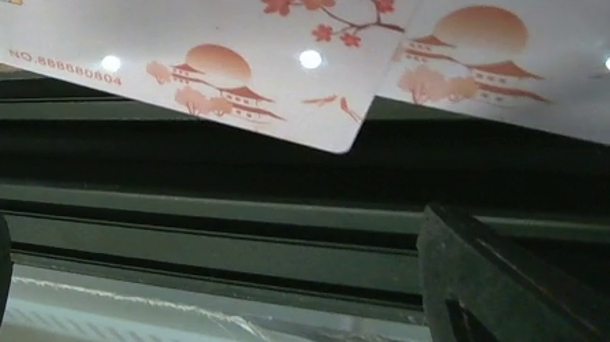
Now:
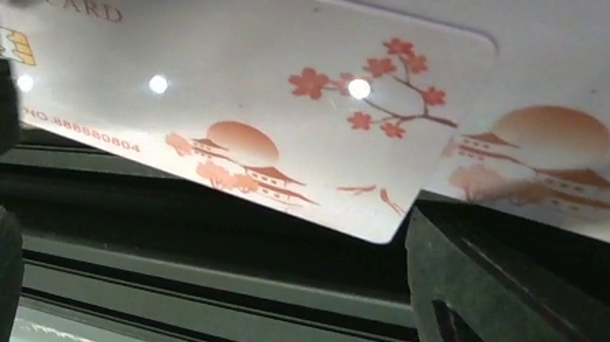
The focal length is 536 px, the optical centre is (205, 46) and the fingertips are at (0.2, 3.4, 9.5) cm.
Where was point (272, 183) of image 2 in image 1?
[244, 103]
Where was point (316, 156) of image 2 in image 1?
[284, 72]
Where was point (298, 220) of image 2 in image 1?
[267, 138]
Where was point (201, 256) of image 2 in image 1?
[178, 185]
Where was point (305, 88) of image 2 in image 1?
[275, 5]
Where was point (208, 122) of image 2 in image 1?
[187, 47]
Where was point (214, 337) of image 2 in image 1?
[189, 267]
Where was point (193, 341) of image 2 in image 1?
[170, 274]
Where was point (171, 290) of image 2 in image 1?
[148, 224]
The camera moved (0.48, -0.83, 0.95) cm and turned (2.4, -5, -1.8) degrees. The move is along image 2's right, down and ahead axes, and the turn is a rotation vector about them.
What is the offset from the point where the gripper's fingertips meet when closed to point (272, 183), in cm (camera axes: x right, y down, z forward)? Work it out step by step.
Same point in image 1: (244, 103)
Lens distortion: small
Corrected for the turn = (244, 103) rotated by (-2.4, 5, 1.8) degrees = (290, 128)
Disparity in y = 128 − 183 = -55 px
Pixels from centre = 128 − 46 = 82 px
Depth = (focal length × move down − pixels from centre × move ahead) ÷ disparity = (536 × (-0.83) − 82 × 0.95) ÷ (-55) = (-444.88 − 77.9) ÷ (-55) = -522.78 ÷ (-55) = 9.5 cm
Right of the camera = (x − centre x) × depth ÷ focal length = (272 − 205) × 9.5 ÷ 536 = 1.2 cm
Down from the camera = (y − centre y) × depth ÷ focal length = (183 − 46) × 9.5 ÷ 536 = 2.4 cm
From the fingertips = (right, down, depth) − fingertips = (1.2, 2.4, 9.5) − (0.2, 3.4, 9.5) = (1.0, -1.0, 0.0) cm
Is that point where the fingertips would close? yes
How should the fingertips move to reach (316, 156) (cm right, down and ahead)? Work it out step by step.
Same point in image 1: (284, 72)
Lens distortion: small
Corrected for the turn = (284, 72) rotated by (-2.4, 5, 1.8) degrees = (332, 98)
Disparity in y = 98 − 156 = -58 px
Pixels from centre = 98 − 46 = 52 px
Depth = (focal length × move down − pixels from centre × move ahead) ÷ disparity = (536 × (-0.83) − 52 × 0.95) ÷ (-58) = (-444.88 − 49.4) ÷ (-58) = -494.28 ÷ (-58) = 8.5 cm
Right of the camera = (x − centre x) × depth ÷ focal length = (316 − 205) × 8.5 ÷ 536 = 1.8 cm
Down from the camera = (y − centre y) × depth ÷ focal length = (156 − 46) × 8.5 ÷ 536 = 1.7 cm
From the fingertips = (right, down, depth) − fingertips = (1.8, 1.7, 8.5) − (0.2, 3.4, 9.5) = (1.6, -1.7, -1.0) cm
Is that point where the fingertips would close? no
